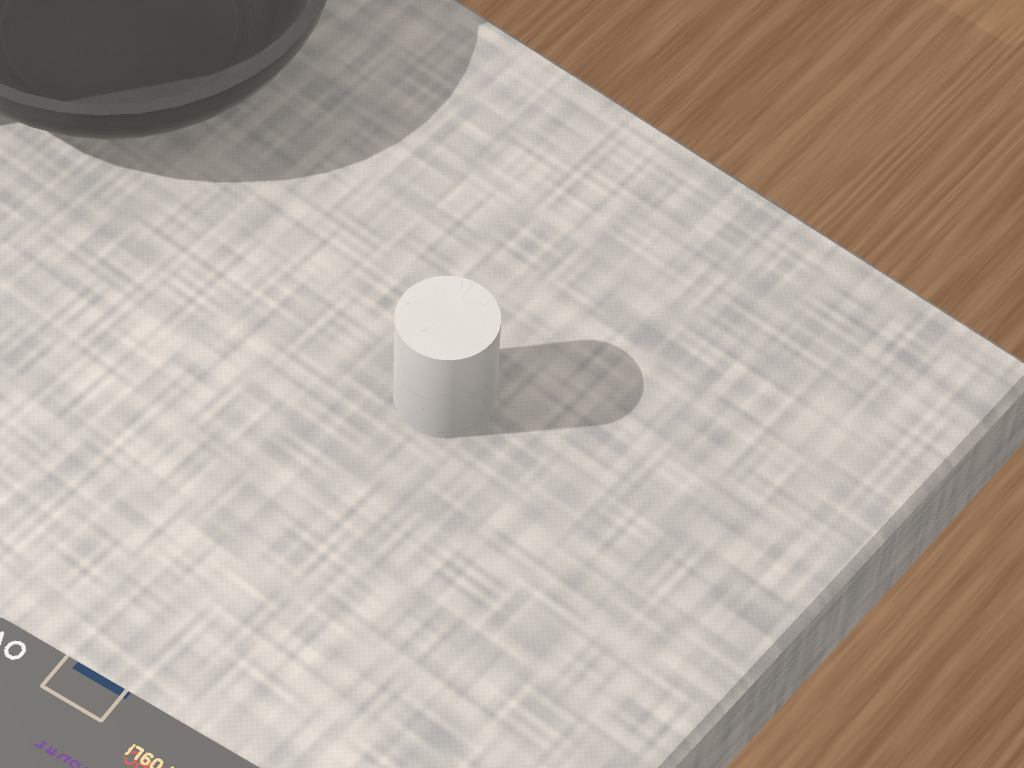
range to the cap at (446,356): 67.3 centimeters
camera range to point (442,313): 67.9 centimeters
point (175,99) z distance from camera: 70.8 centimeters
